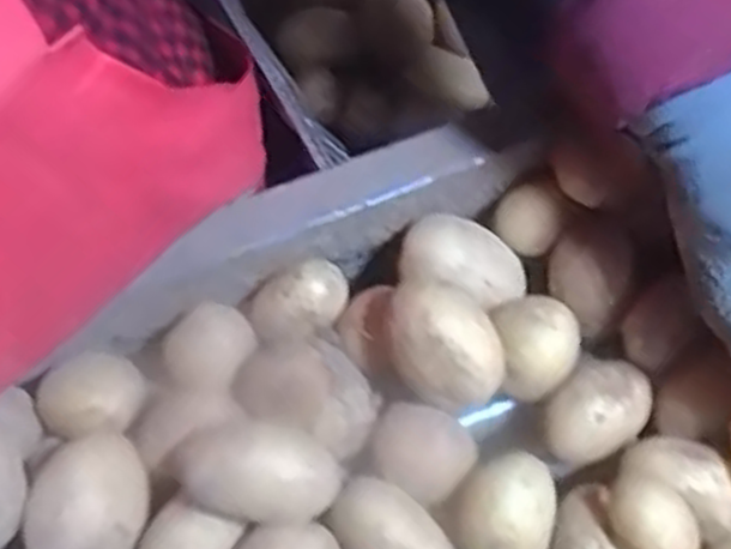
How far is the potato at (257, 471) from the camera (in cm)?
36.7
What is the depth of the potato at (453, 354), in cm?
38.8
